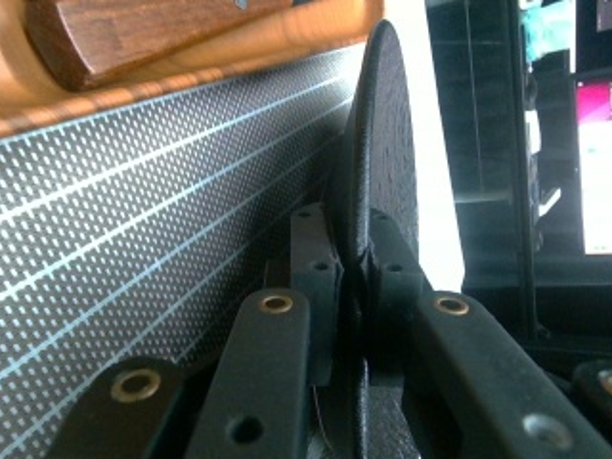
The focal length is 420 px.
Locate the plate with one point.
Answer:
(379, 144)

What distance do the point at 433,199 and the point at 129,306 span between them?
1.052 feet

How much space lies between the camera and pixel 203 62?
0.377ft

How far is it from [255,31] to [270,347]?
11.9 cm

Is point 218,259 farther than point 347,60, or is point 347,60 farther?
point 347,60

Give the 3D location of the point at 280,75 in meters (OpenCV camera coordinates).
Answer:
(-0.010, -0.060, 0.162)

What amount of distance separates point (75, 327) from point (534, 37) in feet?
4.672

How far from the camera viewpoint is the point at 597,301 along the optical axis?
4.919 ft

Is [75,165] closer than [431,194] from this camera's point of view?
Yes

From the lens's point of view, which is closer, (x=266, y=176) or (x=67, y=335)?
(x=67, y=335)

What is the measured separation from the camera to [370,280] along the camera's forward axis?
0.283ft

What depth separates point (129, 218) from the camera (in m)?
0.100

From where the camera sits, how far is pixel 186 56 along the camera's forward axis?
0.366 feet

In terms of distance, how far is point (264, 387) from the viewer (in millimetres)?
54

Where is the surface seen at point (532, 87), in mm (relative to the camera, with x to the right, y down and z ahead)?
(673, -423, 1228)

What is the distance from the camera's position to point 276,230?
0.513 ft

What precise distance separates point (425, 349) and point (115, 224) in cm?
7.4

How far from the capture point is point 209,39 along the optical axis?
11.5 centimetres
